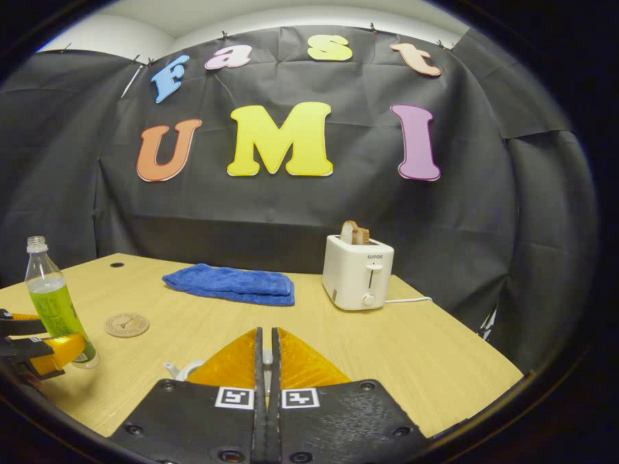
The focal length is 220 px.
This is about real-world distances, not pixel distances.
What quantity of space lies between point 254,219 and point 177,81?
2.950ft

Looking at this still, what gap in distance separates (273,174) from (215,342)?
575 millimetres

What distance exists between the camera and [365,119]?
2.043 ft

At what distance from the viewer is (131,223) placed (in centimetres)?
68.2

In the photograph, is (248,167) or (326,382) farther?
(248,167)

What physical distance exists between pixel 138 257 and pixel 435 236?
1.124 m

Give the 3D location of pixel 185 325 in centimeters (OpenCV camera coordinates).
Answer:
(-22.8, 20.6, 32.8)

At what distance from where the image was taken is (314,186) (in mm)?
673

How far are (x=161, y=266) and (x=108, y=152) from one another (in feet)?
2.352

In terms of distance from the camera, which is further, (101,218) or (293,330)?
(101,218)

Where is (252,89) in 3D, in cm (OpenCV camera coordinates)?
(-18.7, -62.7, 64.2)

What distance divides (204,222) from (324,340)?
0.582 meters

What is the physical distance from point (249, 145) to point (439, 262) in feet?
2.656

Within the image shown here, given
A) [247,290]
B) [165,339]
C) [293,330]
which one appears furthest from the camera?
[247,290]

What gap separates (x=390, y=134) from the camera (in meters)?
0.608

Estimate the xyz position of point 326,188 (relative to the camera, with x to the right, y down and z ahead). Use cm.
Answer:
(5.5, -15.5, 67.0)

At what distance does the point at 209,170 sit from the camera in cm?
68.3

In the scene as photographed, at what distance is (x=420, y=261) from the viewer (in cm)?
68.1

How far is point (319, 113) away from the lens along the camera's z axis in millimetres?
636

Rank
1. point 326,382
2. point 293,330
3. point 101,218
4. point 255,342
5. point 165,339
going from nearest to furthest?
point 326,382 < point 255,342 < point 165,339 < point 293,330 < point 101,218

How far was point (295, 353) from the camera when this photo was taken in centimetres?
10.5

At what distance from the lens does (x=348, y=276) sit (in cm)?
46.5
